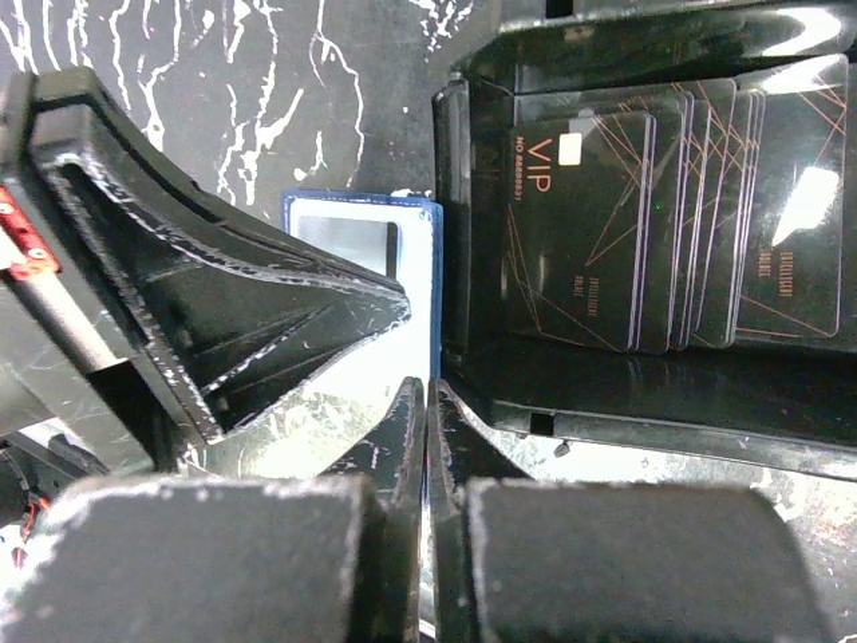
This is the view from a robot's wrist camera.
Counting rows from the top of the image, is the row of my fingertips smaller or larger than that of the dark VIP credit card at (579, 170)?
Larger.
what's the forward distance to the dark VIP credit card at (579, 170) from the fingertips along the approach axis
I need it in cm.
9cm.
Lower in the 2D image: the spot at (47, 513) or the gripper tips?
The spot at (47, 513).
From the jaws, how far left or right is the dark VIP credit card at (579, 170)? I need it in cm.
6cm right.
